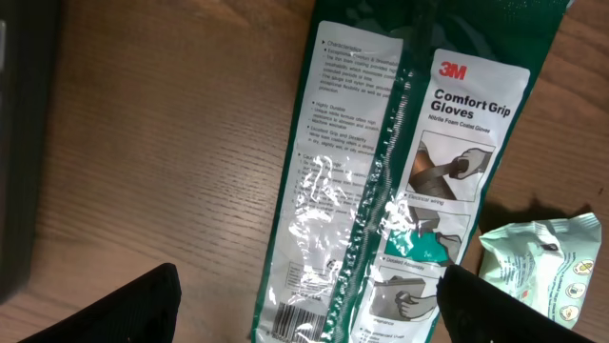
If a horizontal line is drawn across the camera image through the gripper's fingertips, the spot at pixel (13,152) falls above it.
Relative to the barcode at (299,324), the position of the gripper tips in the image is higher.
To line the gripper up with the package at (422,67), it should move 6.7 cm right and 4.8 cm up.
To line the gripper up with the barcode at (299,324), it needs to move 0.5 cm left.
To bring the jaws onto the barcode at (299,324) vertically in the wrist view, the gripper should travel 13.0 cm down.
